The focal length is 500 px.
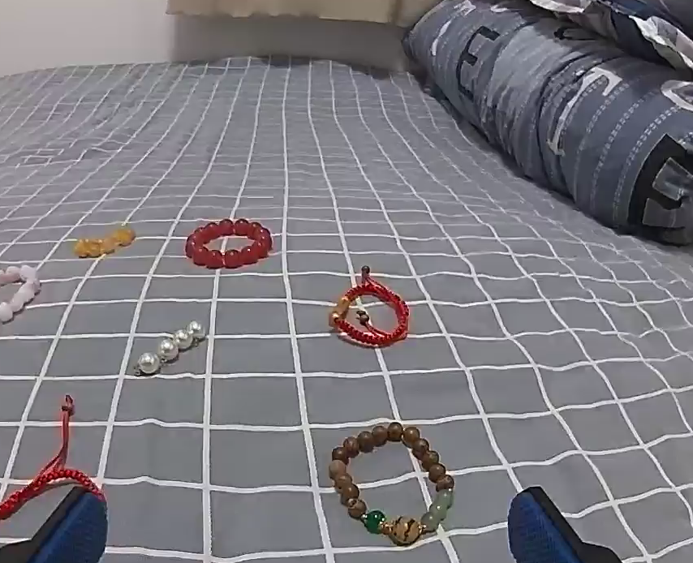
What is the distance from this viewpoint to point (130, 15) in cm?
106.8

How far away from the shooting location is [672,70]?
0.51 m

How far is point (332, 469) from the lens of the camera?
216mm

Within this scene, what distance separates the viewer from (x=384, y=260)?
15.88 inches

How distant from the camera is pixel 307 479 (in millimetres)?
213

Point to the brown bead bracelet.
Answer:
[393, 493]

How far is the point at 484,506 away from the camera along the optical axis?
0.20 meters

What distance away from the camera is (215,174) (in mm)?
593

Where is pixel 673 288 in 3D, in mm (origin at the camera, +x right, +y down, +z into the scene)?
(321, -5, 415)

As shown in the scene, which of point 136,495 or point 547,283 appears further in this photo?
point 547,283

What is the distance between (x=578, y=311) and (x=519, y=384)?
0.12m

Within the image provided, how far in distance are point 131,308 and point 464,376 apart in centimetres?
21.5

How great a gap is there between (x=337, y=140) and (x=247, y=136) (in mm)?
142

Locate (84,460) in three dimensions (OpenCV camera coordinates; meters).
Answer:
(-0.121, 0.080, 0.197)

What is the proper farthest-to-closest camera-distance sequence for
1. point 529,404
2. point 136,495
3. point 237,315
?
point 237,315 > point 529,404 > point 136,495

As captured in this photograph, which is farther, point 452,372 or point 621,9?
point 621,9

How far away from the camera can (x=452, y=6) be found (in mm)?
1002

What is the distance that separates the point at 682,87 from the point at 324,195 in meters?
0.46
